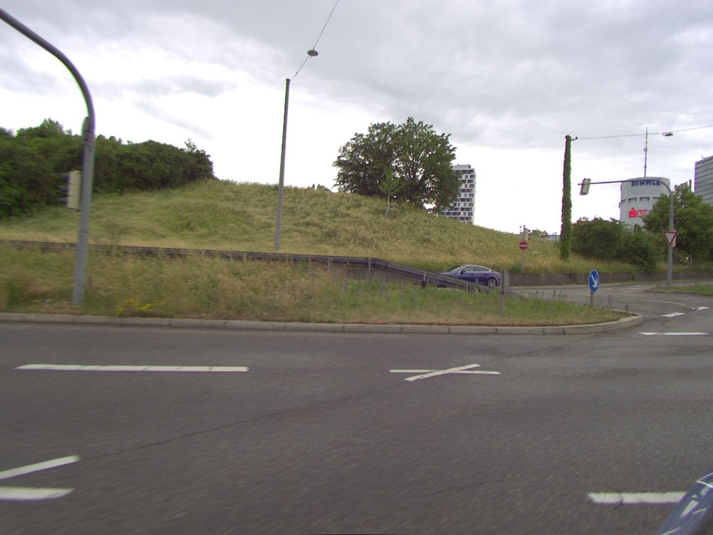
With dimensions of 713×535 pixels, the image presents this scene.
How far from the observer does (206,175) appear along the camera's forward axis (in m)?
42.5

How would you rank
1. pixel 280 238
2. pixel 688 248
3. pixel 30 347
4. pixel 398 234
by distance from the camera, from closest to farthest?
pixel 30 347
pixel 280 238
pixel 398 234
pixel 688 248

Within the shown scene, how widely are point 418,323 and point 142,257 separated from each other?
8350mm

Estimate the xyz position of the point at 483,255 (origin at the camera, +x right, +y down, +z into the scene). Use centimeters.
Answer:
(925, -82, 3220)

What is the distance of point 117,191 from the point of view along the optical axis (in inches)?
1386

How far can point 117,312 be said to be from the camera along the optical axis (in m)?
9.30

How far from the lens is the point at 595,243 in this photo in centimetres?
3930

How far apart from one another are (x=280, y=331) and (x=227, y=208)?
25.9 meters

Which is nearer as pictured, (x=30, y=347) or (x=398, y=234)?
(x=30, y=347)

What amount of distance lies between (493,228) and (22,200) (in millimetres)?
37812

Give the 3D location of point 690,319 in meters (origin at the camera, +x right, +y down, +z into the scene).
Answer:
(8.91, 1.33, 11.85)

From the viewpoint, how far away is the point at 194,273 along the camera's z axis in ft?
37.0

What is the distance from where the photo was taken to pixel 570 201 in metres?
36.1

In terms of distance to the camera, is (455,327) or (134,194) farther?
(134,194)

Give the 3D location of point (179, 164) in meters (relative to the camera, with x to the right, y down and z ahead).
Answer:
(-15.43, -8.63, 38.44)

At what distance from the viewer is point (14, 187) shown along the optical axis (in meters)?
29.3

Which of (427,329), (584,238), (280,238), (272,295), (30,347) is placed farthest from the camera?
(584,238)

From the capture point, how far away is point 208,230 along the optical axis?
1129 inches

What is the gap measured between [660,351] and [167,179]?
37.8 meters

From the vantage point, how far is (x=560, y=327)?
9403mm

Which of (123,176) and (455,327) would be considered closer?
(455,327)

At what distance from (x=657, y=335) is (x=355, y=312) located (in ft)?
21.1

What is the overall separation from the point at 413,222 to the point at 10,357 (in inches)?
1284
